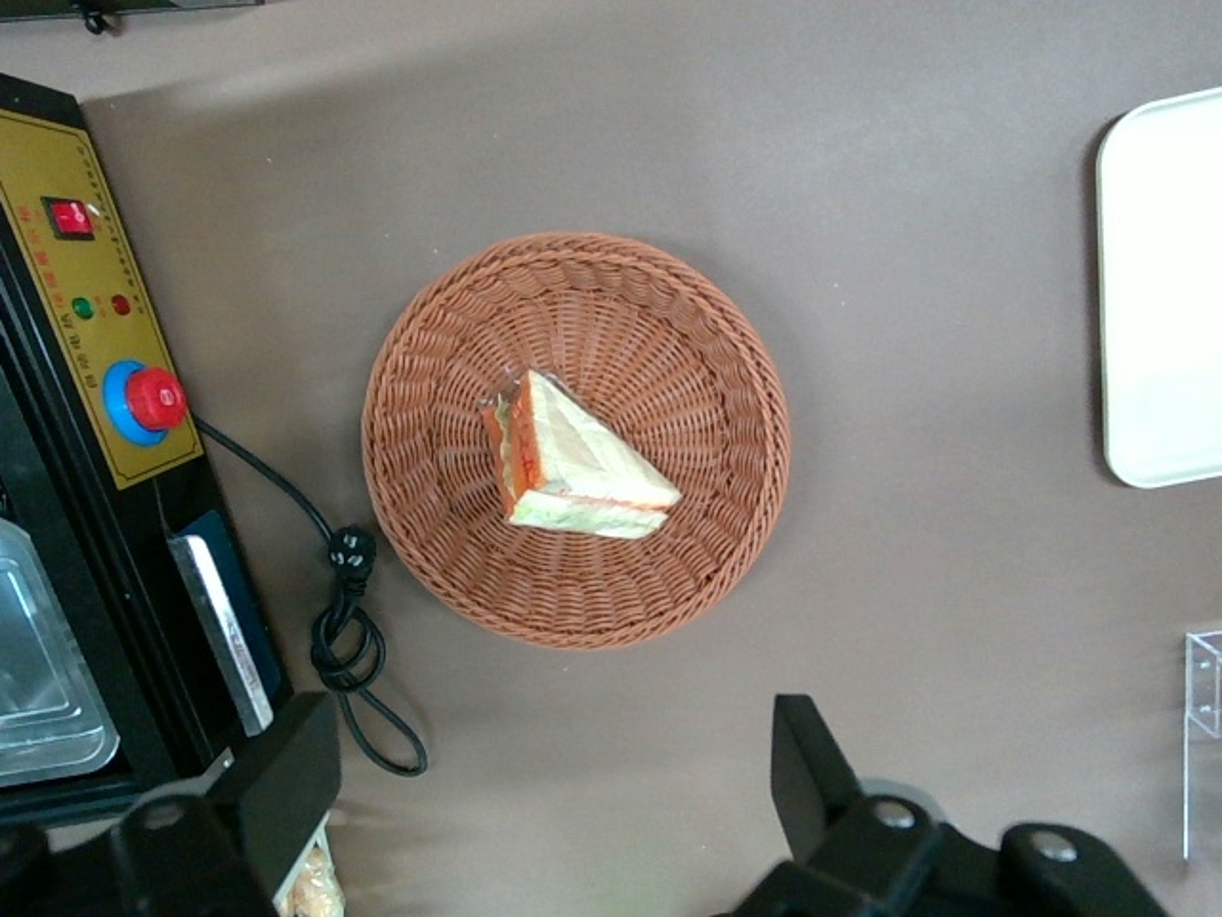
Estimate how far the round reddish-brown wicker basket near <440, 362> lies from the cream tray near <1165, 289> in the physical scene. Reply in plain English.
Around 20.1in.
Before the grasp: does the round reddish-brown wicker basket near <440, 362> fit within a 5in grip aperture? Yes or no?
no
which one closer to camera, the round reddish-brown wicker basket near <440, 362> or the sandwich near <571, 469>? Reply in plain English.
The sandwich, I think.
